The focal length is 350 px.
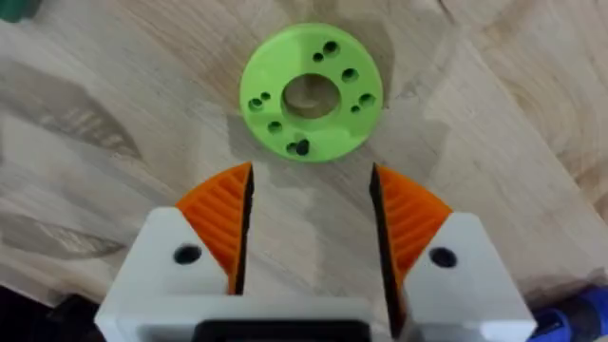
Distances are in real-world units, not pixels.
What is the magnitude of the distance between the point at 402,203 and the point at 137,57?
187 millimetres

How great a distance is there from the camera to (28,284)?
34.1cm

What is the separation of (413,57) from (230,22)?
0.116 meters

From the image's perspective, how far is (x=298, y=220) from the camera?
0.293 m

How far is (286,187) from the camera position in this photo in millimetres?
275

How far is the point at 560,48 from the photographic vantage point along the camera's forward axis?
0.713ft

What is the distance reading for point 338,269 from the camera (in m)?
0.325

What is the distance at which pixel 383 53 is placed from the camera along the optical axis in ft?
0.717

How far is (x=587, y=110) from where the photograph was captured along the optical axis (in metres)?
0.239

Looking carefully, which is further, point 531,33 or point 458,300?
point 531,33

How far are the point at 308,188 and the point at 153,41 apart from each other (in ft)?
0.486

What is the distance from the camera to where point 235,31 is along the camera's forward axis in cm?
21.2

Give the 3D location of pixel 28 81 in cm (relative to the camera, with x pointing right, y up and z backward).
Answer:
(-18.5, 5.6, -22.9)

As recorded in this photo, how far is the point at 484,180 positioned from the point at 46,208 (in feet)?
1.169

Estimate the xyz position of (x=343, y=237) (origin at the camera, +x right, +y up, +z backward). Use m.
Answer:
(0.031, -0.062, -0.303)

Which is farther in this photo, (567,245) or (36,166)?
(567,245)

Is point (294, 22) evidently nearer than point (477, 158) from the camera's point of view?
Yes

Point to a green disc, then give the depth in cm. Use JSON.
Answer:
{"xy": [309, 90], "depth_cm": 23.1}
